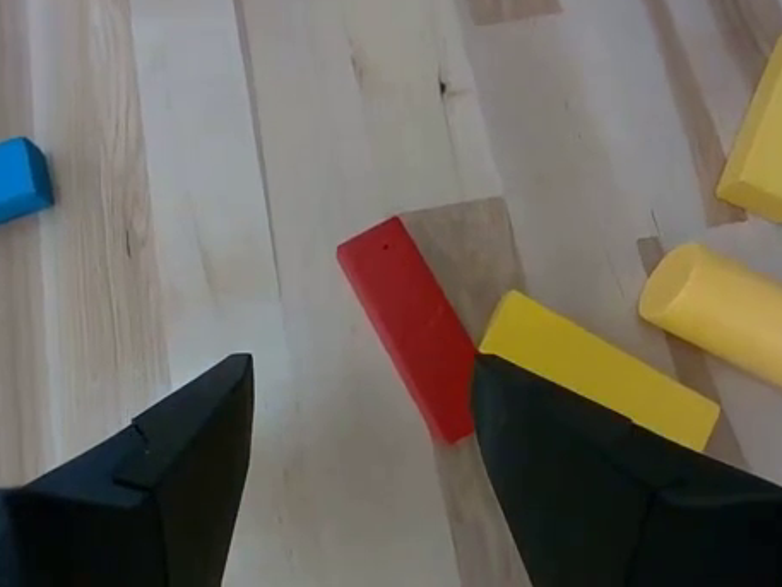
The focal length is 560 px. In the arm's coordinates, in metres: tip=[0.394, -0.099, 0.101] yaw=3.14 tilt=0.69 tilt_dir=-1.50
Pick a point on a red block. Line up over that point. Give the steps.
Red block: at (409, 326)
Going straight down, the gripper lands at: (361, 423)
Error right in the image ≈ 0.017 m
Error up in the image ≈ 0.030 m
Image right, in the arm's axes = (cos(yaw), sin(yaw)) = (cos(3.14), sin(3.14)) = (-1.000, 0.002)
Image up, in the arm's axes = (-sin(yaw), cos(yaw)) = (-0.002, -1.000)
Move = error right × image right + error up × image up = 0.017 × (-1.000, 0.002) + 0.030 × (-0.002, -1.000) = (-0.017, -0.030) m
Goal = tip + move = (0.394, -0.099) + (-0.017, -0.030) = (0.377, -0.129) m
Distance to move = √((-0.017)² + (-0.030)²) = 0.034 m
Lined up already (within 0.02 m)? 0.034 ≥ 0.02, so no
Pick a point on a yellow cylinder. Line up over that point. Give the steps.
Yellow cylinder: at (746, 322)
Going straight down, the gripper lands at: (361, 423)
Error right in the image ≈ 0.119 m
Error up in the image ≈ 0.025 m
Image right, in the arm's axes = (cos(yaw), sin(yaw)) = (cos(3.14), sin(3.14)) = (-1.000, 0.002)
Image up, in the arm's axes = (-sin(yaw), cos(yaw)) = (-0.002, -1.000)
Move = error right × image right + error up × image up = 0.119 × (-1.000, 0.002) + 0.025 × (-0.002, -1.000) = (-0.119, -0.025) m
Goal = tip + move = (0.394, -0.099) + (-0.119, -0.025) = (0.275, -0.124) m
Distance to move = √((-0.119)² + (-0.025)²) = 0.122 m
Lined up already (within 0.02 m)? 0.122 ≥ 0.02, so no
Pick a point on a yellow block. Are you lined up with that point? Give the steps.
Yellow block: at (599, 379)
Going straight down, the gripper lands at: (361, 423)
Error right in the image ≈ 0.077 m
Error up in the image ≈ 0.011 m
Image right, in the arm's axes = (cos(yaw), sin(yaw)) = (cos(3.14), sin(3.14)) = (-1.000, 0.002)
Image up, in the arm's axes = (-sin(yaw), cos(yaw)) = (-0.002, -1.000)
Move = error right × image right + error up × image up = 0.077 × (-1.000, 0.002) + 0.011 × (-0.002, -1.000) = (-0.077, -0.011) m
Goal = tip + move = (0.394, -0.099) + (-0.077, -0.011) = (0.317, -0.110) m
Distance to move = √((-0.077)² + (-0.011)²) = 0.078 m
Lined up (within 0.02 m)? 0.078 ≥ 0.02, so no
